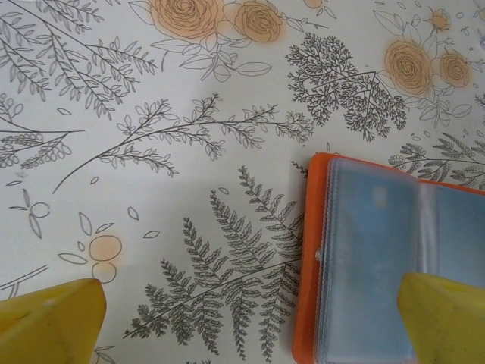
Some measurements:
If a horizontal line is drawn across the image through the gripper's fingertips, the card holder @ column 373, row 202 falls above it.
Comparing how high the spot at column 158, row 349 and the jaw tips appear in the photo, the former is lower.
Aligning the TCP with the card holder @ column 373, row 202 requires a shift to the right.
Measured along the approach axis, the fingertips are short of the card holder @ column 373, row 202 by 6 centimetres.
